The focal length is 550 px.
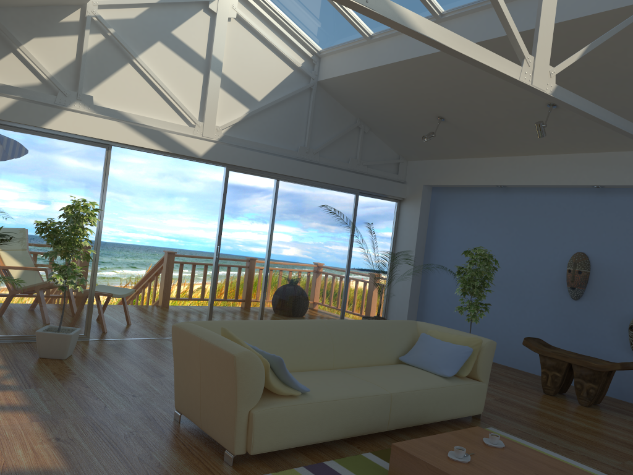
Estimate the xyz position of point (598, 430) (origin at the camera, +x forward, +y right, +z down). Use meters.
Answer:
(4.50, 2.32, 1.58)

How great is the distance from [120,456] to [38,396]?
1142 millimetres

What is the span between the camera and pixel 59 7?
202 inches

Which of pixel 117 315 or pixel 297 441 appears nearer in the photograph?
pixel 297 441

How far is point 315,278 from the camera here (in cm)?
719

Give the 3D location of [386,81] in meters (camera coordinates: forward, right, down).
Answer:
(6.29, 0.80, -1.78)

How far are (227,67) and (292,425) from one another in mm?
4384

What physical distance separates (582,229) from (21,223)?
581 cm

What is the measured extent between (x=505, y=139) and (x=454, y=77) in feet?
3.83

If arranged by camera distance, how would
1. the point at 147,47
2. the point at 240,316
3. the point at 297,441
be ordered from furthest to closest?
the point at 240,316, the point at 147,47, the point at 297,441

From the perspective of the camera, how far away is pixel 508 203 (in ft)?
22.6

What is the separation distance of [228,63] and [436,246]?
374 centimetres

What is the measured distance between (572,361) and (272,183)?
12.5ft

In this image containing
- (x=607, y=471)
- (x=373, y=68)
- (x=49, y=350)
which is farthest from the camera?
(x=373, y=68)

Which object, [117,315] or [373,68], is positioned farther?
[117,315]

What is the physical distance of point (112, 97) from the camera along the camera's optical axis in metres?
5.48

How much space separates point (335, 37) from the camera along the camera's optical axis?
6.45m

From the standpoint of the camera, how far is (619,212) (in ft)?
19.1

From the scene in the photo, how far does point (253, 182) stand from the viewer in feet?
21.4

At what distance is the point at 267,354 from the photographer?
3.28 meters

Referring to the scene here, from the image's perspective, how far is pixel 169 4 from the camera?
5.76 m

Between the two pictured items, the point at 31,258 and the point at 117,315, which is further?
the point at 117,315

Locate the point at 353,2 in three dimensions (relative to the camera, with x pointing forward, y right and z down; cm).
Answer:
(212, 14, -91)
